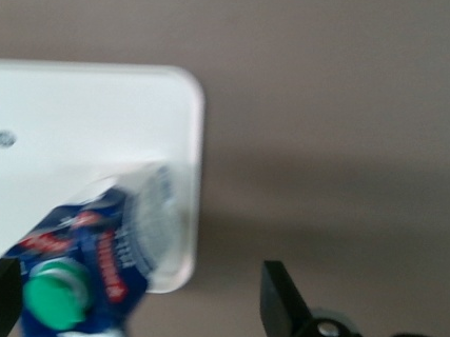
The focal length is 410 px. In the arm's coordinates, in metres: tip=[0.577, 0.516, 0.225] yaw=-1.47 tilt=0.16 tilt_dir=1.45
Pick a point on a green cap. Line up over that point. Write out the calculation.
Green cap: at (56, 298)
Spot straight below the gripper: (196, 167)
Error right in the image ≈ -0.051 m
Error up in the image ≈ -0.029 m
Image right, in the arm's axes = (cos(yaw), sin(yaw)) = (cos(-1.47), sin(-1.47)) = (0.101, -0.995)
Image up, in the arm's axes = (-sin(yaw), cos(yaw)) = (0.995, 0.101)
Move = error right * image right + error up * image up = -0.051 * (0.101, -0.995) + (-0.029) * (0.995, 0.101) = (-0.034, 0.048) m
Goal = tip + move = (0.577, 0.516) + (-0.034, 0.048) = (0.543, 0.564) m
Length of the move = sqrt((-0.034)^2 + 0.048^2) = 0.059 m
Lined up already (within 0.02 m)? 0.059 >= 0.02, so no
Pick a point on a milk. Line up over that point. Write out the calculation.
Milk: at (95, 263)
Spot straight below the gripper: (196, 167)
Error right in the image ≈ -0.038 m
Error up in the image ≈ -0.018 m
Image right, in the arm's axes = (cos(yaw), sin(yaw)) = (cos(-1.47), sin(-1.47)) = (0.101, -0.995)
Image up, in the arm's axes = (-sin(yaw), cos(yaw)) = (0.995, 0.101)
Move = error right * image right + error up * image up = -0.038 * (0.101, -0.995) + (-0.018) * (0.995, 0.101) = (-0.022, 0.036) m
Goal = tip + move = (0.577, 0.516) + (-0.022, 0.036) = (0.555, 0.552) m
Length of the move = sqrt((-0.022)^2 + 0.036^2) = 0.042 m
Lined up already (within 0.02 m)? 0.042 >= 0.02, so no
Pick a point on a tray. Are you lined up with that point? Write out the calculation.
Tray: at (42, 153)
Spot straight below the gripper: (196, 167)
Error right in the image ≈ -0.155 m
Error up in the image ≈ 0.012 m
Image right, in the arm's axes = (cos(yaw), sin(yaw)) = (cos(-1.47), sin(-1.47)) = (0.101, -0.995)
Image up, in the arm's axes = (-sin(yaw), cos(yaw)) = (0.995, 0.101)
Move = error right * image right + error up * image up = -0.155 * (0.101, -0.995) + 0.012 * (0.995, 0.101) = (-0.004, 0.155) m
Goal = tip + move = (0.577, 0.516) + (-0.004, 0.155) = (0.573, 0.671) m
Length of the move = sqrt((-0.004)^2 + 0.155^2) = 0.155 m
Lined up (within 0.02 m)? 0.155 >= 0.02, so no
